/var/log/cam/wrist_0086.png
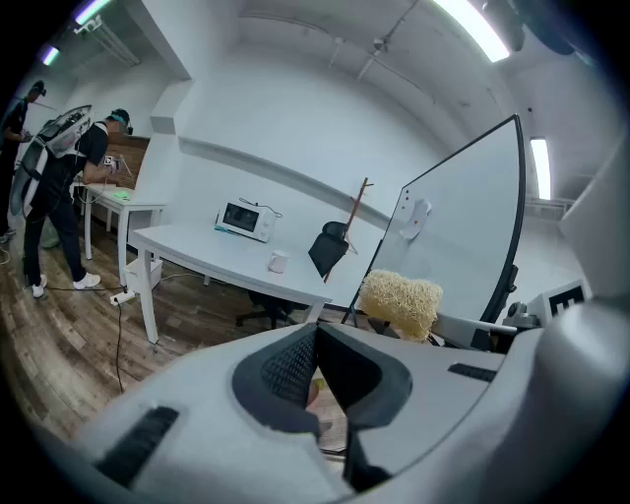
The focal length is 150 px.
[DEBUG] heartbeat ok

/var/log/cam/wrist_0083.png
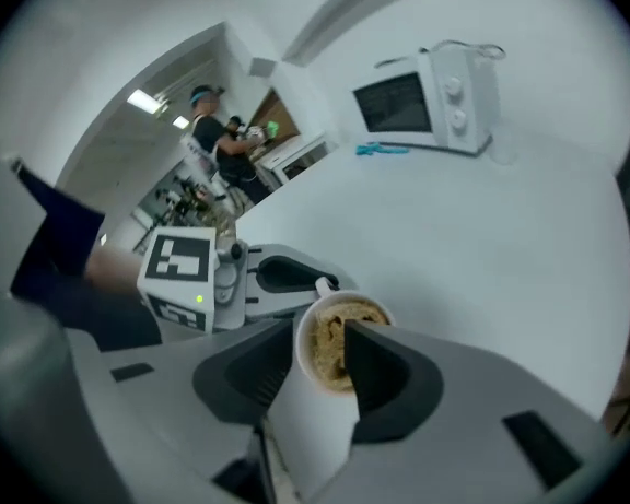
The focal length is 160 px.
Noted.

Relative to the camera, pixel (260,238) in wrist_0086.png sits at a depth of 1141 mm.
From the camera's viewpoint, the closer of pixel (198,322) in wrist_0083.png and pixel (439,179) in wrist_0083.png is pixel (198,322) in wrist_0083.png.
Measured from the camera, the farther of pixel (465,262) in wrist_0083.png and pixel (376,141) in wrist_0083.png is pixel (376,141) in wrist_0083.png.
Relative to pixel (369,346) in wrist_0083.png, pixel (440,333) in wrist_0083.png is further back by 80 mm.
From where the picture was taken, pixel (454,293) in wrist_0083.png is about 175 mm away.
